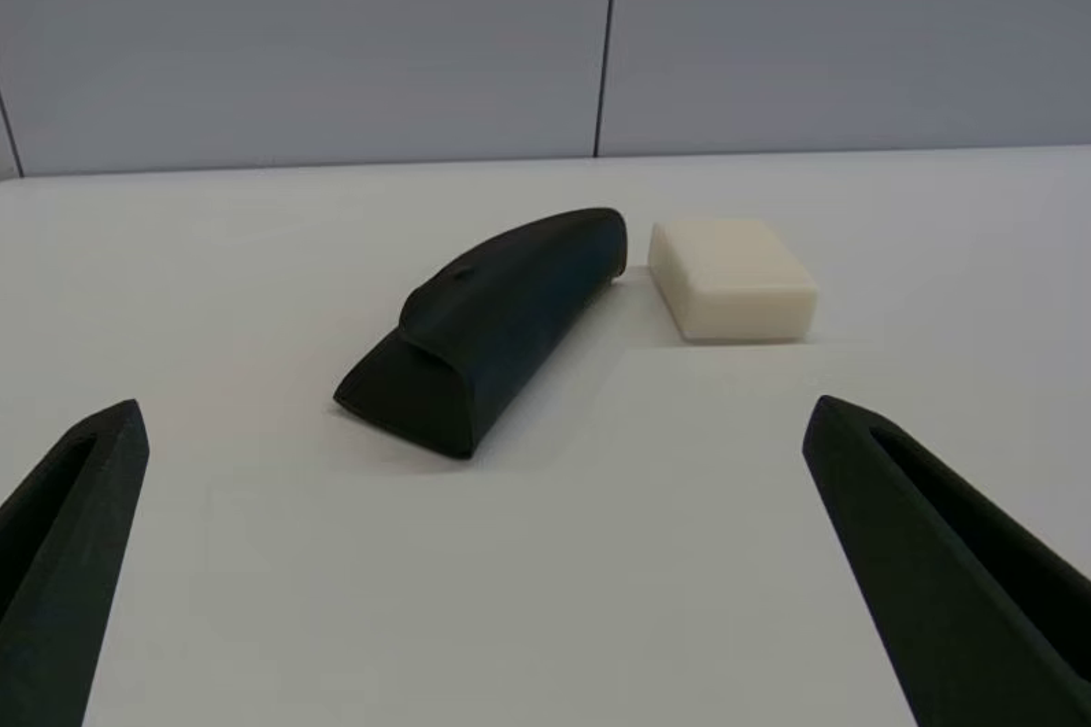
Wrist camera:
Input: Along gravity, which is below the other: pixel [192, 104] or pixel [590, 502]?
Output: pixel [590, 502]
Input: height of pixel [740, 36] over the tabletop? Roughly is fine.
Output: ~8 cm
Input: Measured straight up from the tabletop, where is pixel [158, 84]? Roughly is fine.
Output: ~6 cm
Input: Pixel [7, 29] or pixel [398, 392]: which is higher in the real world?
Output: pixel [7, 29]
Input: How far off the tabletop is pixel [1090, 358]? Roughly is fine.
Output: ~0 cm
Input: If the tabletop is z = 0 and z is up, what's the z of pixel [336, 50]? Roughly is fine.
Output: ~7 cm
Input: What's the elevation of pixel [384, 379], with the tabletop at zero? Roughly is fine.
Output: ~2 cm
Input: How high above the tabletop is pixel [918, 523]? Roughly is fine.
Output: ~15 cm
